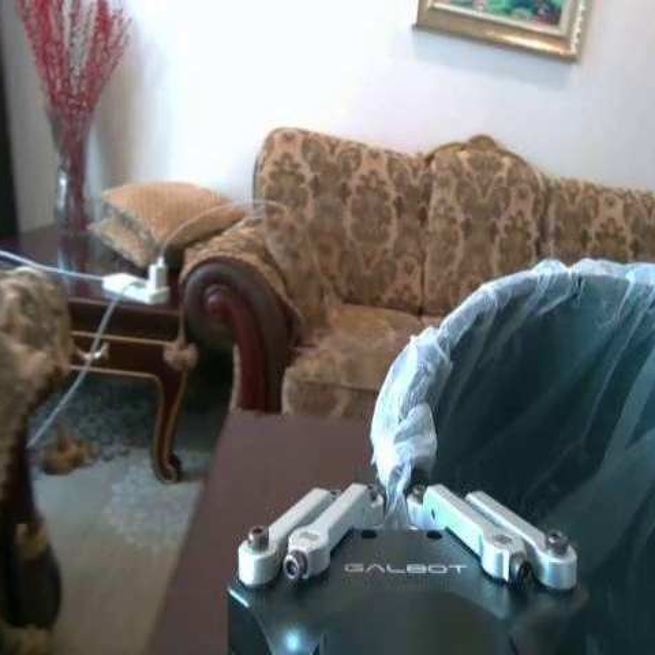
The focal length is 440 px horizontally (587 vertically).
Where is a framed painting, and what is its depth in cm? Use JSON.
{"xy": [543, 26], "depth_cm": 214.1}
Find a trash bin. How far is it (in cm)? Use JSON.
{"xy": [606, 396], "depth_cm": 24.7}
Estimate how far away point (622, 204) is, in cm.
204.9
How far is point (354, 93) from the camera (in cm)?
212.4
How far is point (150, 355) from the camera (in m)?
1.45
